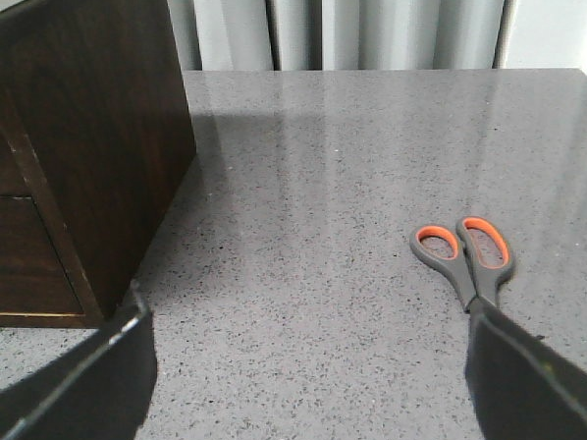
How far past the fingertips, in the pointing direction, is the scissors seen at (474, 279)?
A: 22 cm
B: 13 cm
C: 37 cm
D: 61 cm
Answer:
A: 22 cm
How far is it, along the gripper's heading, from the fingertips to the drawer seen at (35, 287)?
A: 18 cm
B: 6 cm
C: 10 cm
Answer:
A: 18 cm
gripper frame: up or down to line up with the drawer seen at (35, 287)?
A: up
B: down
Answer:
B: down
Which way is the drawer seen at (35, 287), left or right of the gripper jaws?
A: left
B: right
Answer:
A: left
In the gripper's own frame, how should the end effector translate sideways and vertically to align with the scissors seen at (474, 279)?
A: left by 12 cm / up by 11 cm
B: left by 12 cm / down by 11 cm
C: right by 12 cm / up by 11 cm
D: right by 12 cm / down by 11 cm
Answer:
D: right by 12 cm / down by 11 cm
